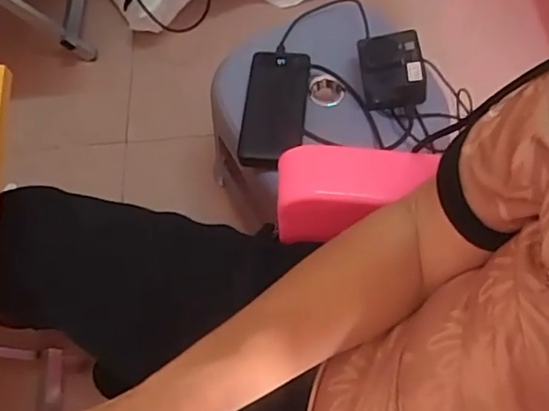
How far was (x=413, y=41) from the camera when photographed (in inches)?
26.62

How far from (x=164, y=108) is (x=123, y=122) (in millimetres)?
81

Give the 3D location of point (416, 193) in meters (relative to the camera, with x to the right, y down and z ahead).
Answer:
(0.099, -0.008, 0.412)

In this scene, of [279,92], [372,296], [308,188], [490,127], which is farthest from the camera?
[279,92]

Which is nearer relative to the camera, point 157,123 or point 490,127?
point 490,127

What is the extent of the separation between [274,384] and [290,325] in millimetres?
43

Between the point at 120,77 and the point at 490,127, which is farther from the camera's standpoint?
the point at 120,77

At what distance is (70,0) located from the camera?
3.621 feet

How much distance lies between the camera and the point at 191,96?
1121mm

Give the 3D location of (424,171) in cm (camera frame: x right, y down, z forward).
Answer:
(11.7, -2.7, 45.8)

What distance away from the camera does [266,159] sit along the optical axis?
2.224ft

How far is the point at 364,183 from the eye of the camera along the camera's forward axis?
459 millimetres

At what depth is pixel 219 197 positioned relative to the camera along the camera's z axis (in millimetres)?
1137

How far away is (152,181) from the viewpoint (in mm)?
1104

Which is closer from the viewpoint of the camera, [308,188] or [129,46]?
[308,188]

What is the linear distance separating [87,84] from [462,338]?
0.96m

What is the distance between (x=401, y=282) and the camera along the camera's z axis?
15.29 inches

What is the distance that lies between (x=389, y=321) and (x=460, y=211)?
8.8 centimetres

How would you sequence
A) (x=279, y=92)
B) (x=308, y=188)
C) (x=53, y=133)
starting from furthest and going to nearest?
(x=53, y=133) → (x=279, y=92) → (x=308, y=188)

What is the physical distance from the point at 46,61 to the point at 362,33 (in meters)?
0.72

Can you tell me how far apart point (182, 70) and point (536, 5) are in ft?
2.31

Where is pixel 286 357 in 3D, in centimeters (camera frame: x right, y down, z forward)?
(0.7, 9.3, 35.8)

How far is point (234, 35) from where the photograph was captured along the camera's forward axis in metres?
1.16
